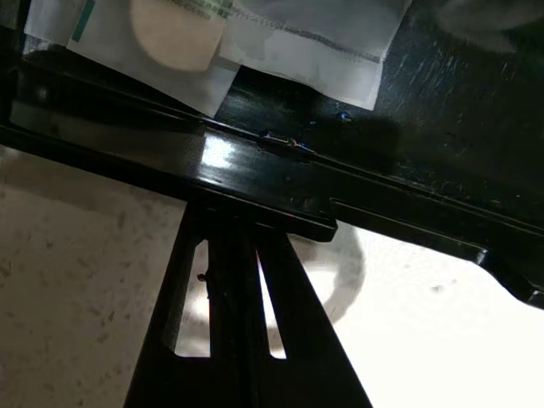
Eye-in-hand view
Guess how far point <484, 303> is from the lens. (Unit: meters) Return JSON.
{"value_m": 0.19}

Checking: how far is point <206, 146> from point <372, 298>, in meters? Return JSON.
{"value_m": 0.09}

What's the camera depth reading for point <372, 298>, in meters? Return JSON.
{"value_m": 0.18}

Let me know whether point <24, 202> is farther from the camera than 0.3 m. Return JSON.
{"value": false}

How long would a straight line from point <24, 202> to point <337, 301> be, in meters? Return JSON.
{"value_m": 0.11}

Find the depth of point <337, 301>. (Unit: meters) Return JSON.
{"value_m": 0.18}

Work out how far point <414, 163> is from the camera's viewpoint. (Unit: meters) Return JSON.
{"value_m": 0.16}

